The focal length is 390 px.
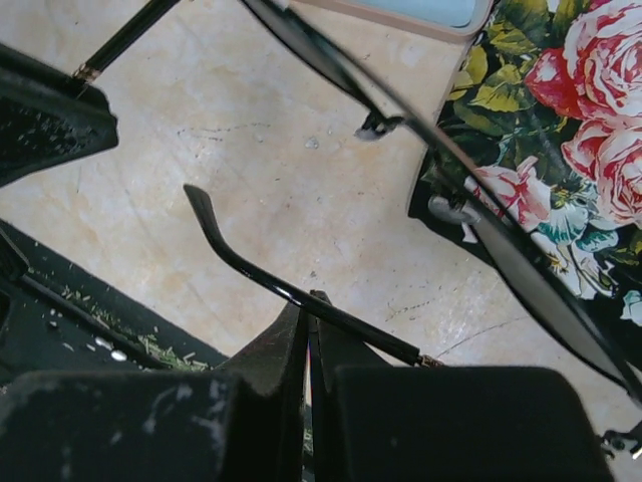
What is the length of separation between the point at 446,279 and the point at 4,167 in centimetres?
23.6

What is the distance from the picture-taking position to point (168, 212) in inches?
11.29

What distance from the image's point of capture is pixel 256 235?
27.9 centimetres

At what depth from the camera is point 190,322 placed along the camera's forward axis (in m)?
0.290

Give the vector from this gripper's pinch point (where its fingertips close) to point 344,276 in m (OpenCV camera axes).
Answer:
(0.020, 0.002, 0.123)

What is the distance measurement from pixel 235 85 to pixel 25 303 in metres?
0.237

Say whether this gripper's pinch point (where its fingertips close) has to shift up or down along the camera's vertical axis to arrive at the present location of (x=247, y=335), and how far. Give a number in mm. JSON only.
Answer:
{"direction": "down", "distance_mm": 46}

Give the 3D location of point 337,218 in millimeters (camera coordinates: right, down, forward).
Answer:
(11, -18, 270)

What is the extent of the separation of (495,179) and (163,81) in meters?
0.235

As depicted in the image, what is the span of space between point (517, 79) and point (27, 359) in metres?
0.400

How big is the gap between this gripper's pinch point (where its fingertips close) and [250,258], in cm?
14.0

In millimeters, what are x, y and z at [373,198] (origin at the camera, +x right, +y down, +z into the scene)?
(36, -31, 265)

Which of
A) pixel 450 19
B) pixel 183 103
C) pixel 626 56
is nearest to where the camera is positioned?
pixel 626 56

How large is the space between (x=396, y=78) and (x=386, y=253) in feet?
0.379

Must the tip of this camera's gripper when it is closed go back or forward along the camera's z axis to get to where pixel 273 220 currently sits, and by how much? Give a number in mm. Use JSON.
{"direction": "forward", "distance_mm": 127}

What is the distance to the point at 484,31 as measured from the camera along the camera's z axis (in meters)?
0.233

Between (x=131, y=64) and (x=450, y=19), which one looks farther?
(x=131, y=64)

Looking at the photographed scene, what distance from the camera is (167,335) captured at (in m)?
0.310

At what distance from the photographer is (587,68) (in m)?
0.217

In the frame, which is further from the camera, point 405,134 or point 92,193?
point 92,193

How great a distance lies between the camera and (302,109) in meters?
0.268

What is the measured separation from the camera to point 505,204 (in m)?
0.231

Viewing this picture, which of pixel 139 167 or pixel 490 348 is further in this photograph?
pixel 139 167

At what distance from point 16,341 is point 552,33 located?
42.6cm

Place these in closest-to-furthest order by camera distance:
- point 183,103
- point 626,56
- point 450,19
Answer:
point 626,56 < point 450,19 < point 183,103

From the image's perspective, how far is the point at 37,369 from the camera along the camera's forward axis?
12.11 inches

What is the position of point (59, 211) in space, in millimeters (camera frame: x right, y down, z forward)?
(-201, -25, 299)
